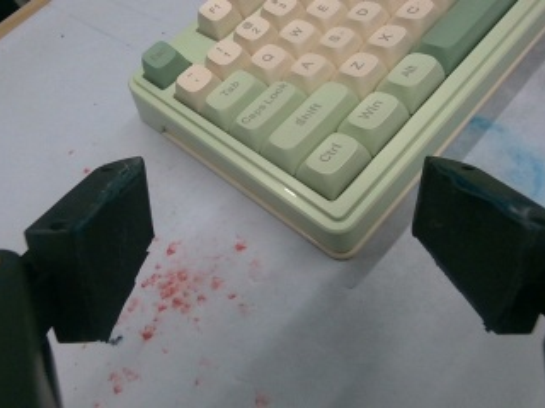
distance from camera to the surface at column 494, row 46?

147 millimetres

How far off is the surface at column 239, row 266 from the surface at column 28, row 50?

290 millimetres

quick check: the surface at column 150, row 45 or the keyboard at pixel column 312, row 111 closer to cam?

the keyboard at pixel column 312, row 111

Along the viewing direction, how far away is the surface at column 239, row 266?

150 millimetres

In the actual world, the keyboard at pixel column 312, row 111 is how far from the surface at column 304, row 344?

86 millimetres

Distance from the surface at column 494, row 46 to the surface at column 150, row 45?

211 millimetres

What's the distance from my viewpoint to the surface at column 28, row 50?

303 millimetres

